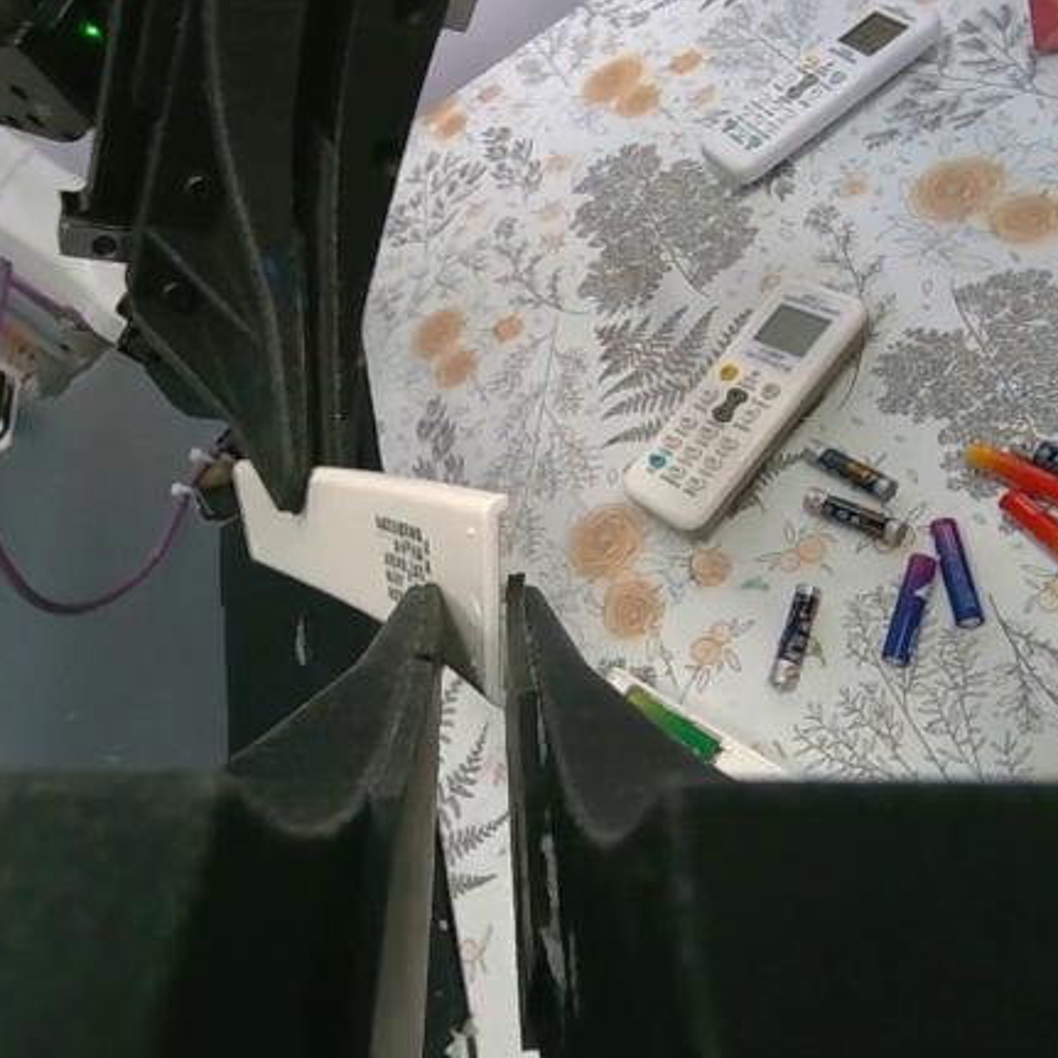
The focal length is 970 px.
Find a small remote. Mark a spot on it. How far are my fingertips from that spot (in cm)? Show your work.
Where the fingertips would meet: at (477, 604), depth ≈ 14.9 cm
Small remote: at (855, 65), depth ≈ 50.8 cm
Forward = object depth - fingertip depth = 50.8 - 14.9 = 35.9 cm
Right of the fingertips ≈ 19.7 cm
Down from the fingertips ≈ -23.9 cm
Distance = √(forward² + right² + down²) = √(35.9² + 19.7² + (-23.9)²) = 47.4 cm
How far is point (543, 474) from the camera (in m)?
0.50
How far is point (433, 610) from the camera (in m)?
0.13
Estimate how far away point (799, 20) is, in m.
0.59
